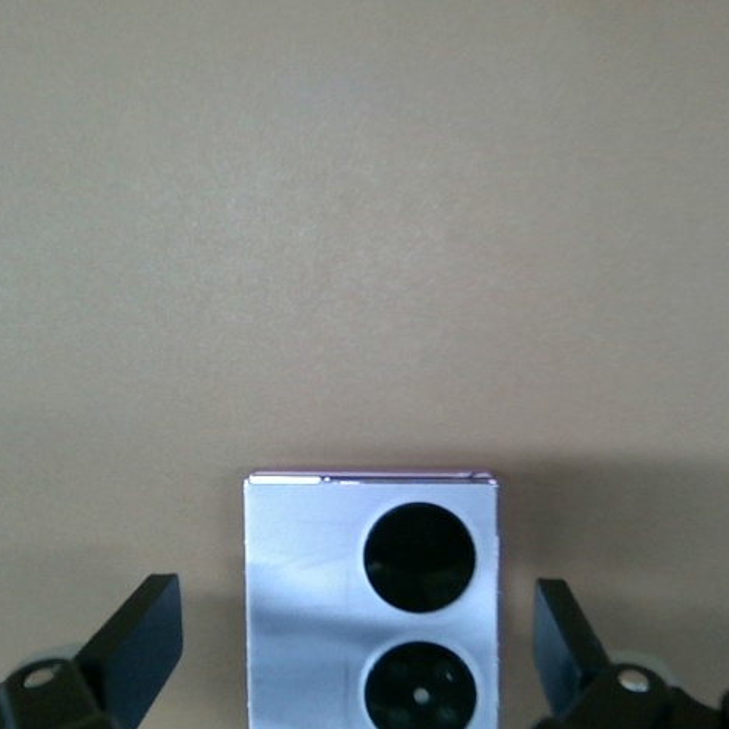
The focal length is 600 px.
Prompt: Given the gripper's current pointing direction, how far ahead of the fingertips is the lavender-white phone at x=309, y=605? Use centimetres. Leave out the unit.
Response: 1.0

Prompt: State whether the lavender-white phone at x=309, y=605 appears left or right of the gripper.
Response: left

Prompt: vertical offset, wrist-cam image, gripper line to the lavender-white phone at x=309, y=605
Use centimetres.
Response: down by 0.9

